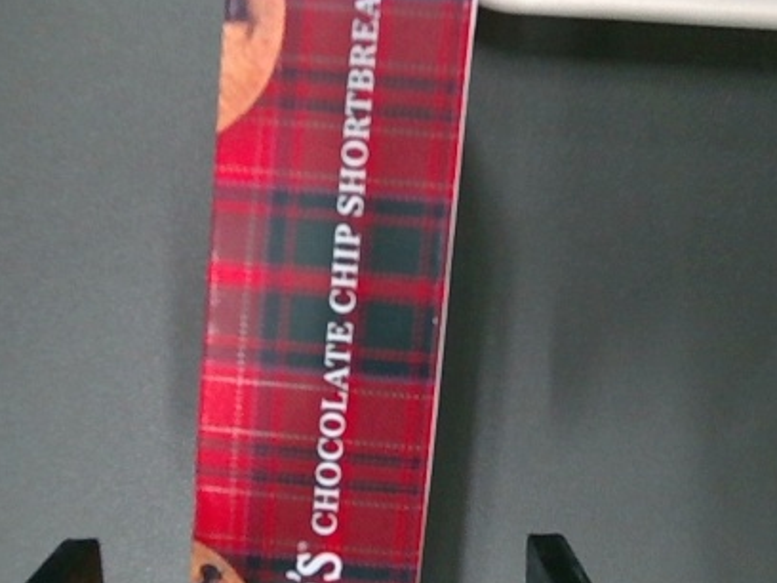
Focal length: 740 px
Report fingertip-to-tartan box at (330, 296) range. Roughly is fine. 7 cm.
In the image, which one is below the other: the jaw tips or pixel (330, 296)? The jaw tips.
